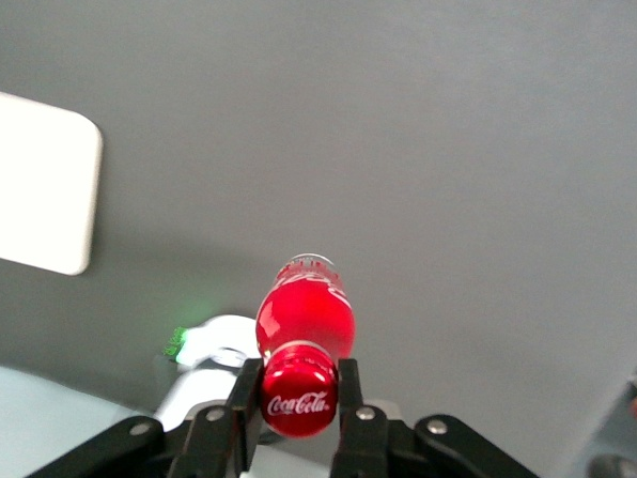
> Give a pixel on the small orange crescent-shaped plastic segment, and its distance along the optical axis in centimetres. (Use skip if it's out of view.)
skip
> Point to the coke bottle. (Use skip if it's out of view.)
(x=304, y=323)
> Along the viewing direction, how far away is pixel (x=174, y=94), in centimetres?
63 centimetres
